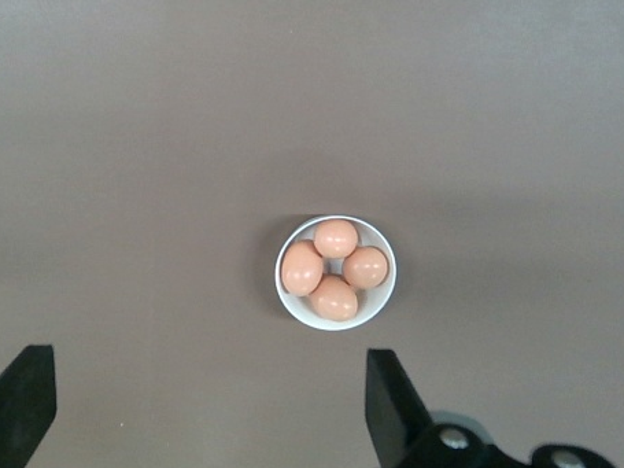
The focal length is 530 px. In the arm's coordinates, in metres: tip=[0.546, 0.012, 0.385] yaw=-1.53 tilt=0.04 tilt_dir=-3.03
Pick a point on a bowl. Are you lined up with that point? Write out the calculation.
Bowl: at (336, 269)
Spot straight below the gripper: (234, 166)
Gap right in the image ≈ 0.102 m
Gap up in the image ≈ -0.104 m
Image right, in the arm's axes = (cos(yaw), sin(yaw)) = (cos(-1.53), sin(-1.53)) = (0.041, -0.999)
Image up, in the arm's axes = (-sin(yaw), cos(yaw)) = (0.999, 0.041)
Move = gap right * image right + gap up * image up = 0.102 * (0.041, -0.999) + (-0.104) * (0.999, 0.041) = (-0.100, -0.106) m
Goal = tip + move = (0.546, 0.012) + (-0.100, -0.106) = (0.446, -0.094) m
Distance to move = sqrt((-0.100)^2 + (-0.106)^2) = 0.146 m
Lined up (within 0.02 m)? 0.146 >= 0.02, so no
